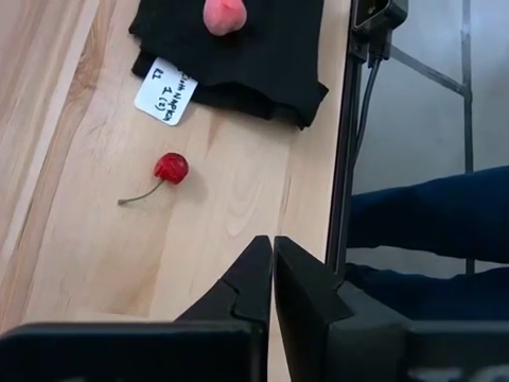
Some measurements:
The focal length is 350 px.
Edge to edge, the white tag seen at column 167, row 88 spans 36 mm.
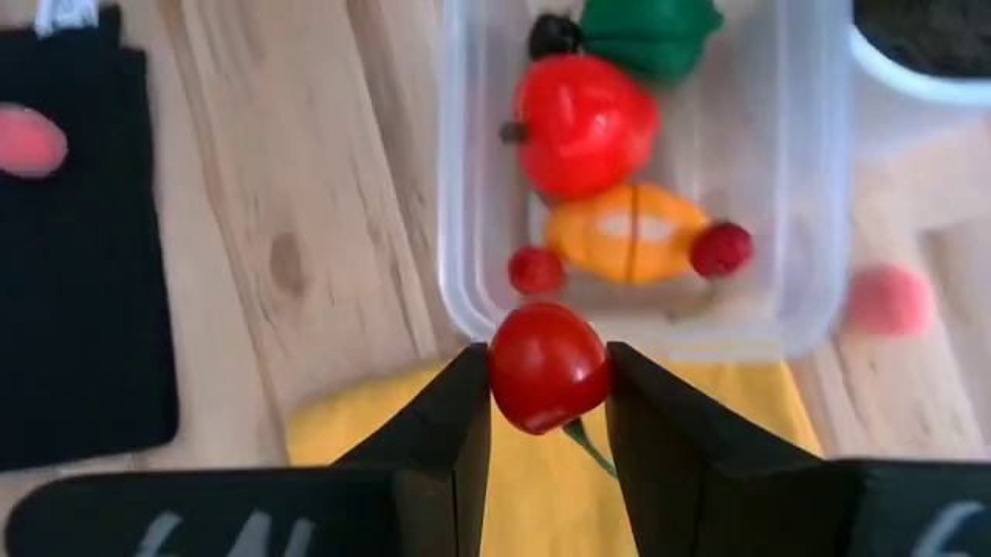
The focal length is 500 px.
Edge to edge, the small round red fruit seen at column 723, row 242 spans 23 mm.
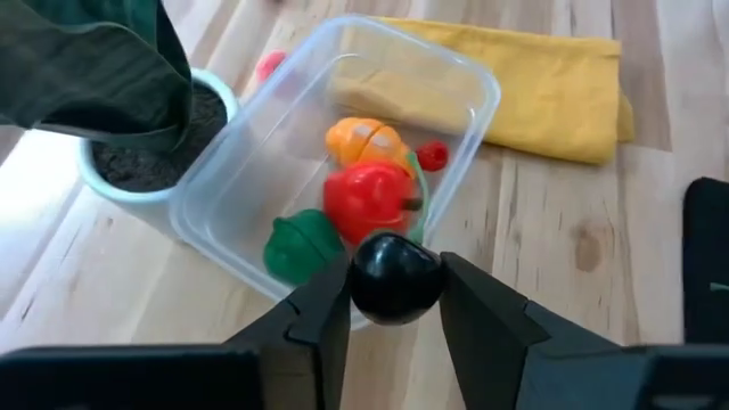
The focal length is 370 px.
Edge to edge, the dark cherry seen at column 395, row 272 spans 24 mm.
